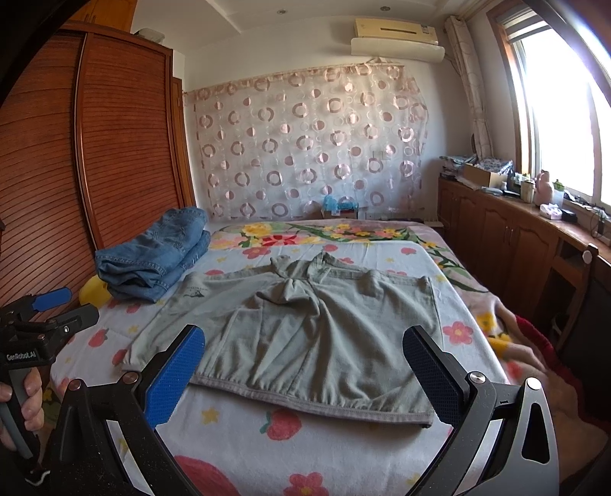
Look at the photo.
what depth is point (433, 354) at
8.1 centimeters.
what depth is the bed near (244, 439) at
13.0 centimeters.
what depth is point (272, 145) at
197.5 centimeters.
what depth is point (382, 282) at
27.6 centimeters.
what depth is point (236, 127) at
192.3 centimeters.
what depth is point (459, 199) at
161.0 centimeters.
